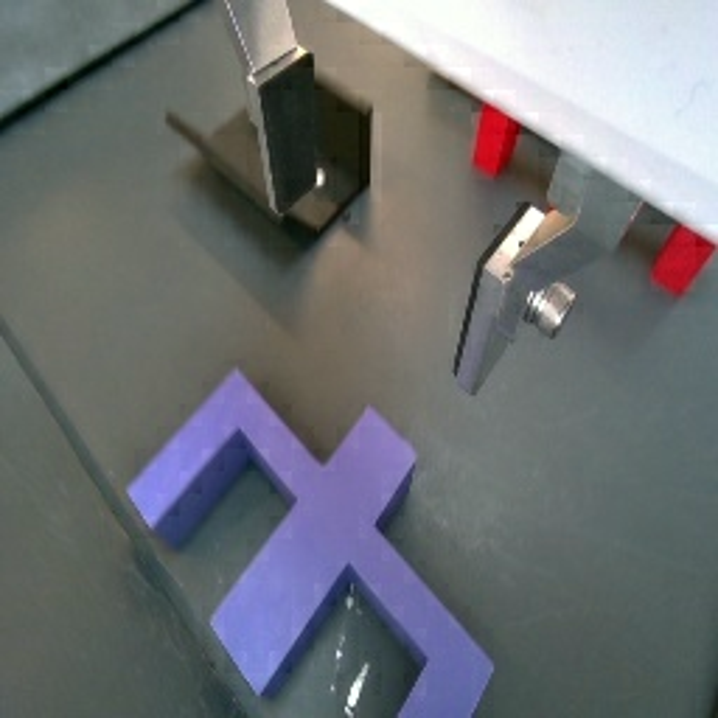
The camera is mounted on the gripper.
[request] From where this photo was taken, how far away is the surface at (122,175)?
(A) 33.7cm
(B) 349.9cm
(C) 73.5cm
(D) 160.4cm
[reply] (A) 33.7cm
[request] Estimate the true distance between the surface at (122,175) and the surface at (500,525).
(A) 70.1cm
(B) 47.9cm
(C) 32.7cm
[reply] (C) 32.7cm
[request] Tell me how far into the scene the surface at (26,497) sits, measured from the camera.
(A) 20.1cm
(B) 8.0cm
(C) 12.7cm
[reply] (A) 20.1cm
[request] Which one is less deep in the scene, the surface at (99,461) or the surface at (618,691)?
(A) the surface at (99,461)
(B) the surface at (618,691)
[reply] (B) the surface at (618,691)
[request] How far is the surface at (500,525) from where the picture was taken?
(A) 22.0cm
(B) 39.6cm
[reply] (A) 22.0cm
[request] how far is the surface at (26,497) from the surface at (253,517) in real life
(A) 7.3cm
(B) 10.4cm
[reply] (B) 10.4cm
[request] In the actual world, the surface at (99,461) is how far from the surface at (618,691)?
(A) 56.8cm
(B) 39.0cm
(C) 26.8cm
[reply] (C) 26.8cm
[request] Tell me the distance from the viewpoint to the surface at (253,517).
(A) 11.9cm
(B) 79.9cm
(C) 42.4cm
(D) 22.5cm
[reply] (D) 22.5cm
